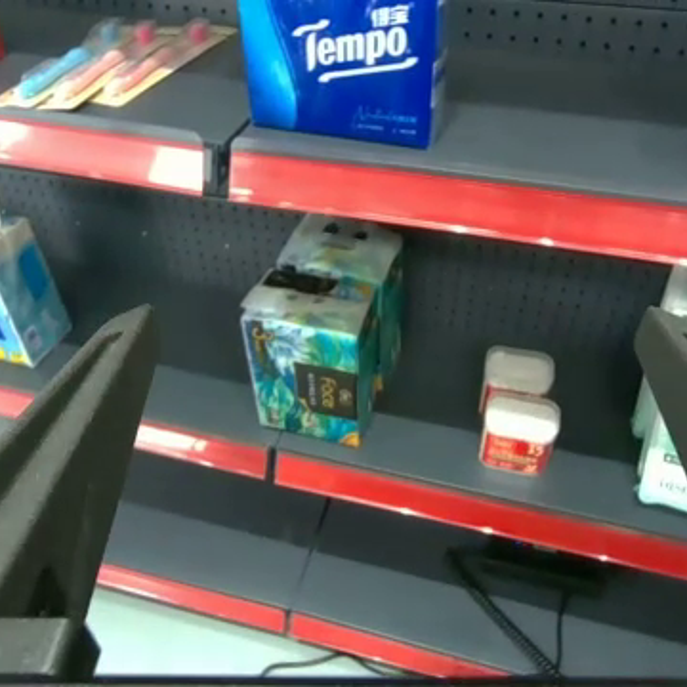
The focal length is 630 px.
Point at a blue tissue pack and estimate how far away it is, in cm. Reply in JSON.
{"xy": [344, 56], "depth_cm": 47.2}
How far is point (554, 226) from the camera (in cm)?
46.1
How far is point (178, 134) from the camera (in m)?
0.506
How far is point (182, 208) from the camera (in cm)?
89.1
